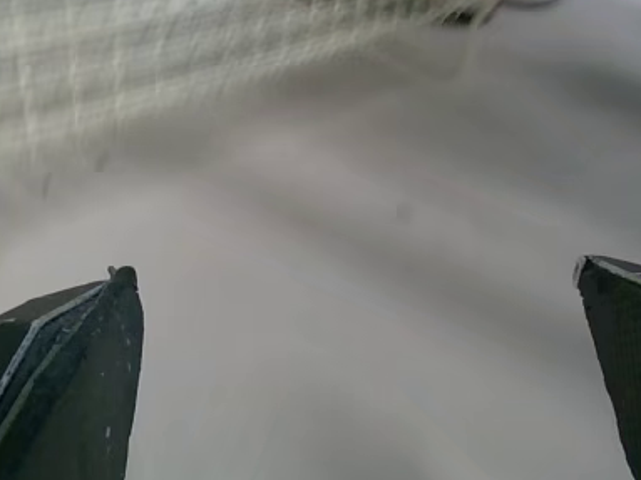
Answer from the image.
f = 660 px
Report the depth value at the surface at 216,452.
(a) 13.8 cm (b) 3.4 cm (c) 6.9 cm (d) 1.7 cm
(a) 13.8 cm
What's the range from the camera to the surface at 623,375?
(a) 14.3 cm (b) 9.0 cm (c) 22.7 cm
(b) 9.0 cm
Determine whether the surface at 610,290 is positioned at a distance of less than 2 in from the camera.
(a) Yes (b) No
(b) No
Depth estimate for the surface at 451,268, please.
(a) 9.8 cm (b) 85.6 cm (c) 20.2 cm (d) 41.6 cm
(c) 20.2 cm
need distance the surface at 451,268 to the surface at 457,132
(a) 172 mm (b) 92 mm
(b) 92 mm
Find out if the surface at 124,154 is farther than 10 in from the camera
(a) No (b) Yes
(a) No
